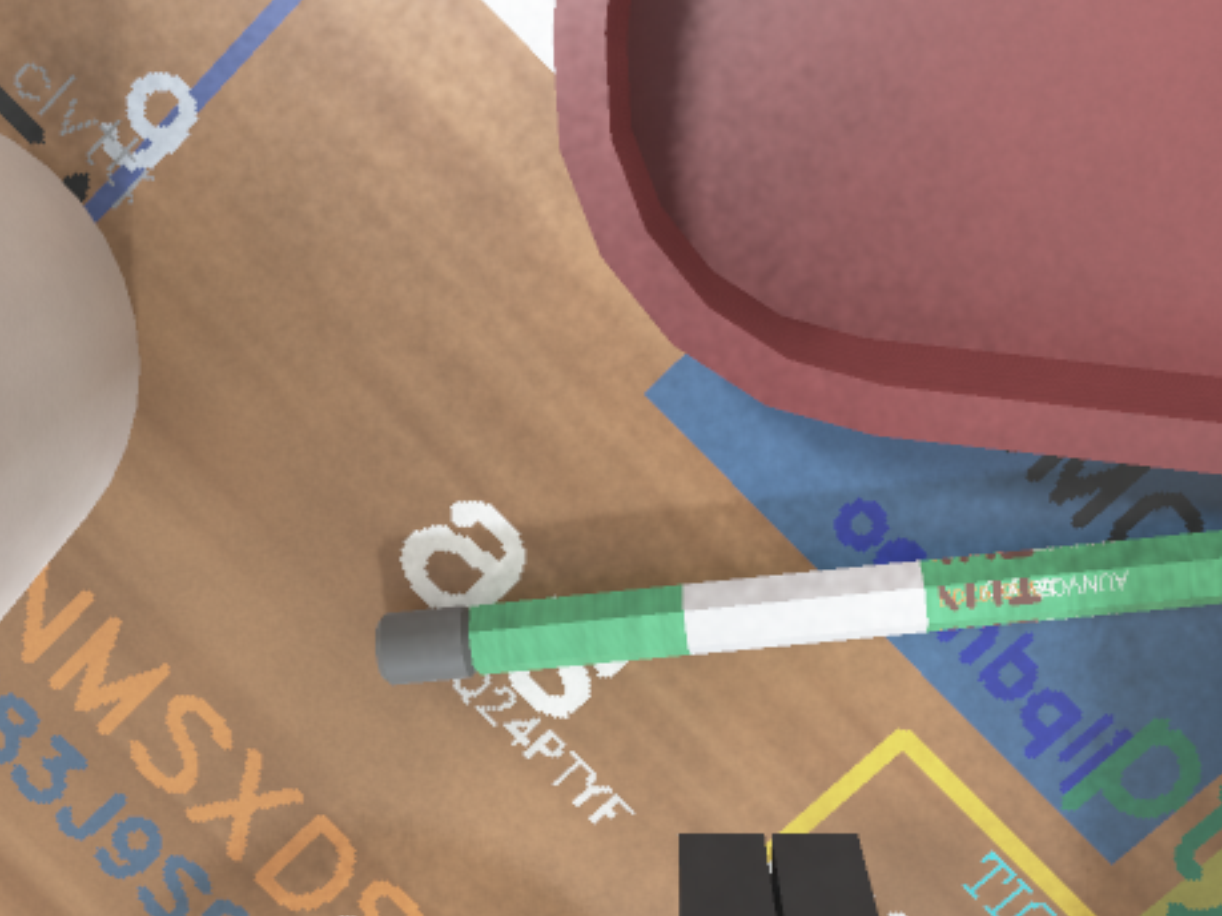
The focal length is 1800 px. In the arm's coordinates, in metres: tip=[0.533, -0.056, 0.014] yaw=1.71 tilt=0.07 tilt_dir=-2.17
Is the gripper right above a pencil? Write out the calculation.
Pencil: pixel (845, 603)
Where the gripper would land: (759, 640)
Gap right in the picture ≈ 0.011 m
Gap up in the picture ≈ 0.005 m
Picture right, in the arm's axes = (cos(yaw), sin(yaw)) = (cos(1.71), sin(1.71)) = (-0.139, 0.990)
Picture up, in the arm's axes = (-sin(yaw), cos(yaw)) = (-0.990, -0.139)
Move = gap right * picture right + gap up * picture up = 0.011 * (-0.139, 0.990) + 0.005 * (-0.990, -0.139) = (-0.006, 0.010) m
Goal = tip + move = (0.533, -0.056) + (-0.006, 0.010) = (0.527, -0.046) m
Distance to move = sqrt((-0.006)^2 + 0.010^2) = 0.012 m
Lined up (within 0.02 m)? 0.012 < 0.02, so yes
